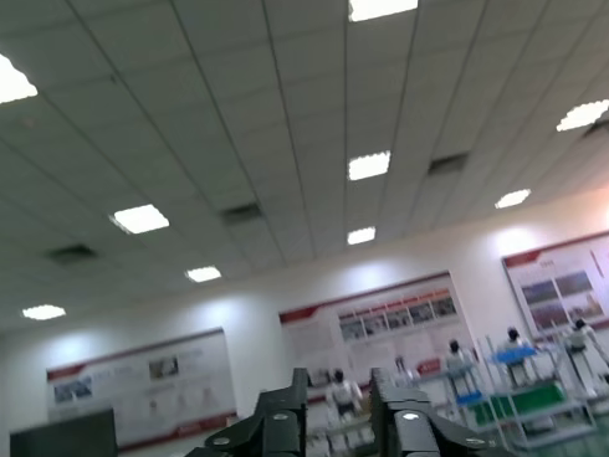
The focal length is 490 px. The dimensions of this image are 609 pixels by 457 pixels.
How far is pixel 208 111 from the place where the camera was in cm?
398.3

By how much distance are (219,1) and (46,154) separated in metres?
2.185

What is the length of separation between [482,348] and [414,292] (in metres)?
1.265

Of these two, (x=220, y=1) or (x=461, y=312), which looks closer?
(x=220, y=1)

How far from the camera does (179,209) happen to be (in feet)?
18.219

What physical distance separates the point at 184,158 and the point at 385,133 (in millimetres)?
1998

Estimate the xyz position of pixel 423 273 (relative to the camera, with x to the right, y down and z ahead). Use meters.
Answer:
(1.842, 0.699, 7.530)

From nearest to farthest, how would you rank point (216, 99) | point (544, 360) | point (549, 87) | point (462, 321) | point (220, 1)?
point (220, 1) < point (216, 99) < point (549, 87) < point (544, 360) < point (462, 321)

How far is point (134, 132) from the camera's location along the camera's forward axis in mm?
4087

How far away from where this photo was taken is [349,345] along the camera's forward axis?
285.95 inches

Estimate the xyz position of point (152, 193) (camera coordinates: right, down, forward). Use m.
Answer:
(-1.574, -0.371, 5.111)

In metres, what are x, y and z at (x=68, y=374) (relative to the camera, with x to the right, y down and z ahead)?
(-3.452, 2.139, 7.357)

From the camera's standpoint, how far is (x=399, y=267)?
24.838 feet

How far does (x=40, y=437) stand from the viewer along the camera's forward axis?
21.041ft

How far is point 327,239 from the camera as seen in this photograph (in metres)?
7.220

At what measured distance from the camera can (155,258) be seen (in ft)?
22.099

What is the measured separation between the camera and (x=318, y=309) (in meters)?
7.437

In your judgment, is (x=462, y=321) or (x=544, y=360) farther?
(x=462, y=321)

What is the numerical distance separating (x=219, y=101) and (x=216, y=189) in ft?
5.220

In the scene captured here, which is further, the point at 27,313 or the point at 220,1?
the point at 27,313

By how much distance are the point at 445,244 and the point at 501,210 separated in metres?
1.054

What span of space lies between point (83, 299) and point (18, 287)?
96.6 centimetres

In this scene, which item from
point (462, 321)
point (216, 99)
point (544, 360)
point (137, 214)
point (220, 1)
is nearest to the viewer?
point (220, 1)
